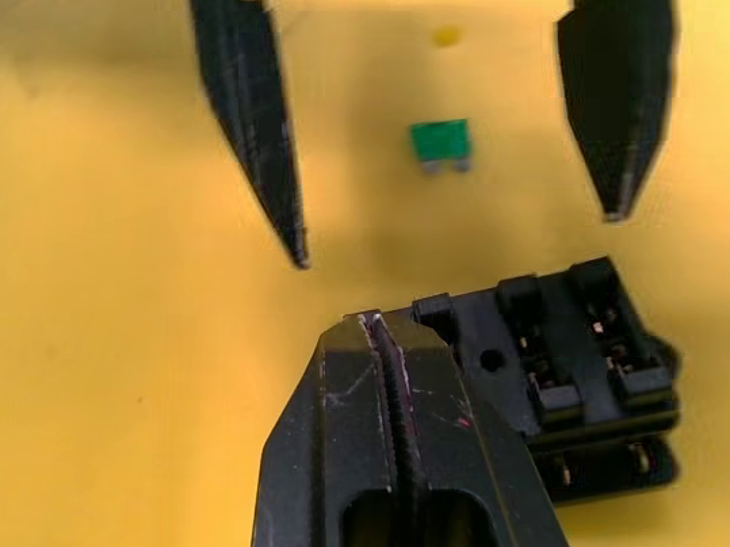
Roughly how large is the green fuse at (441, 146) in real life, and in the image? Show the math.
Physical span ≈ 1.7 cm
Opposite edges: (414, 147), (470, 145)
Apparent span = √((470 - 414)² + (147 - 145)²) = 56 px
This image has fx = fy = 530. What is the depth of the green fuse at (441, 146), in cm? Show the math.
Depth = focal length · physical span / apparent span = 530 · 1.7 / 56 = 16.1 cm
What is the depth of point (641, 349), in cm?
10.7
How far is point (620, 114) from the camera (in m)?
0.114
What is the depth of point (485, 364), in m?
0.115
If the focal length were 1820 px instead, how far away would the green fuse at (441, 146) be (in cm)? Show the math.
Depth = focal length · physical span / apparent span = 1820 · 1.7 / 56 = 55.2 cm
